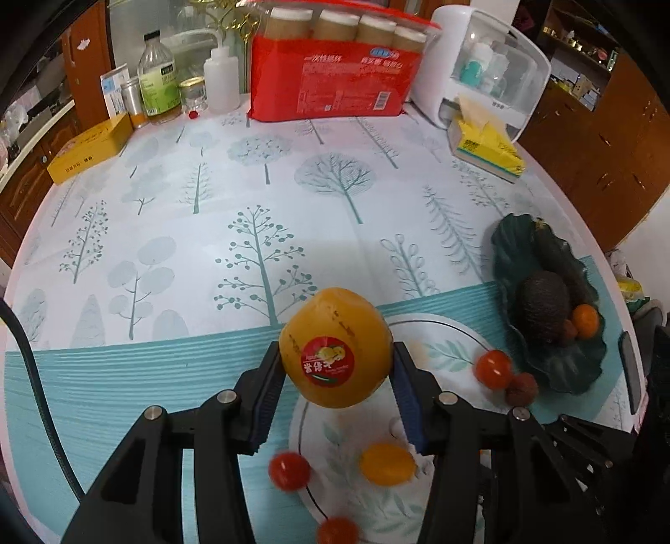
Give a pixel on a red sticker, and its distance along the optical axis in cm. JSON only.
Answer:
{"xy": [335, 347], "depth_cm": 9.3}

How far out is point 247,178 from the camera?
266 mm

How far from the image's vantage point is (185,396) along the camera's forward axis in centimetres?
15.2

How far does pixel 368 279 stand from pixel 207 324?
13.8cm

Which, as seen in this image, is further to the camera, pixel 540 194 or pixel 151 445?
pixel 540 194

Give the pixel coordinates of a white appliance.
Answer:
[481, 63]

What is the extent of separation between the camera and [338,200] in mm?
264

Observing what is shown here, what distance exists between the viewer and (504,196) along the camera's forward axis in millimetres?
333

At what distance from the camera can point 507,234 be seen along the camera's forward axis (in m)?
0.252

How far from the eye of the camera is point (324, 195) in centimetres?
26.5

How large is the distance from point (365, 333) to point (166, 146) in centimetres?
40.7

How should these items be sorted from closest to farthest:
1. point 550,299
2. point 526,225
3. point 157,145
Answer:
point 550,299 < point 526,225 < point 157,145

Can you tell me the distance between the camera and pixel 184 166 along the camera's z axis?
27.1 cm

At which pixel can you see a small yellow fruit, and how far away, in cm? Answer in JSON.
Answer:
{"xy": [387, 465], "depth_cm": 12.7}

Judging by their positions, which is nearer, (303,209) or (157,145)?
(303,209)

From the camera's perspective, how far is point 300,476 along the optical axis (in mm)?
122

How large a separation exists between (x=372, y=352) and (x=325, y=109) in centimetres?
39.8

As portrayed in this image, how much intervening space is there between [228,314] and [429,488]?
0.686ft

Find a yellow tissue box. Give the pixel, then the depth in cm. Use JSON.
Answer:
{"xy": [485, 151], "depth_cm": 33.2}

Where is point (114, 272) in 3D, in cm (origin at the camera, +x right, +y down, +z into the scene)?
(-21.9, -1.1, 18.7)

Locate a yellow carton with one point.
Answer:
[88, 153]

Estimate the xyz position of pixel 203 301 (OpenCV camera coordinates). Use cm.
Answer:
(-10.5, 1.4, 19.0)
